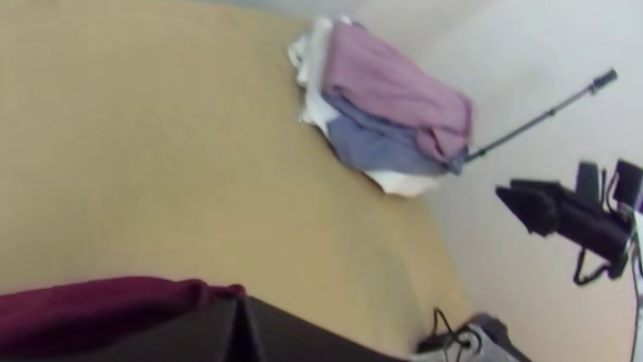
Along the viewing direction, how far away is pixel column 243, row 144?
483 millimeters
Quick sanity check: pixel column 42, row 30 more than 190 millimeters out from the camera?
yes
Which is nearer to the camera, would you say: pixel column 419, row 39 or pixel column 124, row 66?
pixel column 124, row 66
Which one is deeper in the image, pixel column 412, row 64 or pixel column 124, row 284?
pixel column 412, row 64
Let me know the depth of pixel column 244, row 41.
594 millimeters
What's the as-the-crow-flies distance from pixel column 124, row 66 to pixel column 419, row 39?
1554 millimeters
